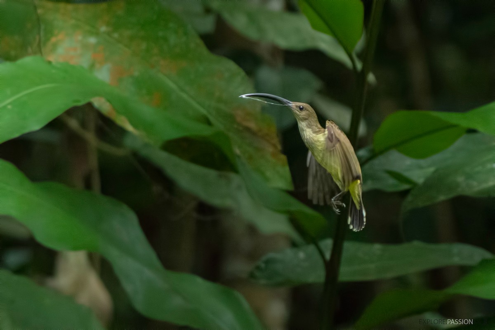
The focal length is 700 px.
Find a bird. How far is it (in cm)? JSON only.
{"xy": [327, 161], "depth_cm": 45.9}
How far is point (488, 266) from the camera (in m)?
0.628
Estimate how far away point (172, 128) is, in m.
0.602
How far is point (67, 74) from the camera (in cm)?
60.2
